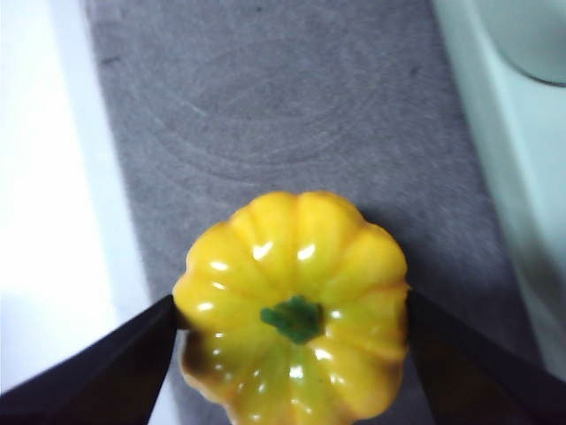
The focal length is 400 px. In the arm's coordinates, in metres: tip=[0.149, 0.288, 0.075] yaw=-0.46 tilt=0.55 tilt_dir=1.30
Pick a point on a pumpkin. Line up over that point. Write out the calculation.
Pumpkin: pixel (293, 257)
Going straight down, the gripper lands at: (293, 307)
Error right in the image ≈ 0.001 m
Error up in the image ≈ 0.014 m
Image right, in the arm's axes = (cos(yaw), sin(yaw)) = (cos(-0.46), sin(-0.46)) = (0.896, -0.444)
Image up, in the arm's axes = (-sin(yaw), cos(yaw)) = (0.444, 0.896)
Move = error right × image right + error up × image up = 0.001 × (0.896, -0.444) + 0.014 × (0.444, 0.896) = (0.007, 0.012) m
Target = tip + move = (0.149, 0.288) + (0.007, 0.012) = (0.156, 0.300) m
Length of the move = √(0.007² + 0.012²) = 0.014 m
Already lined up (within 0.02 m)? 0.014 < 0.02, so yes
